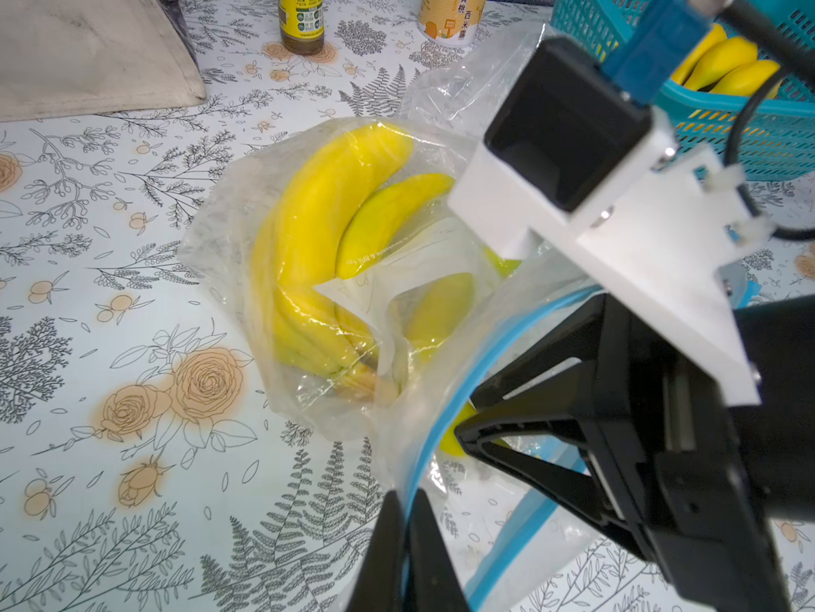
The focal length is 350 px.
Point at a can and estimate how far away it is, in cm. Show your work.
Position in the image: (449, 21)
Opposite edges: (418, 24), (479, 24)
Size in pixels = 479 - 418 = 61 px
Real size ≈ 7.1 cm
Depth = focal length × real size / size in pixels = 350 × 7.1 / 61 = 40.7 cm
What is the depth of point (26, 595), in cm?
16.1
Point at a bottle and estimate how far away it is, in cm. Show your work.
Position in the image: (301, 26)
Opposite edges: (279, 27), (324, 27)
Size in pixels = 324 - 279 = 45 px
Real size ≈ 4.4 cm
Depth = focal length × real size / size in pixels = 350 × 4.4 / 45 = 34.2 cm
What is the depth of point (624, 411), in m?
0.098
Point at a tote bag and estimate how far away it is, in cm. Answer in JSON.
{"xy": [33, 65], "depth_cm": 24.6}
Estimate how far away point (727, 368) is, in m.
0.088
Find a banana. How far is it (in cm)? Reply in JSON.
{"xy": [318, 230], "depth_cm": 18.2}
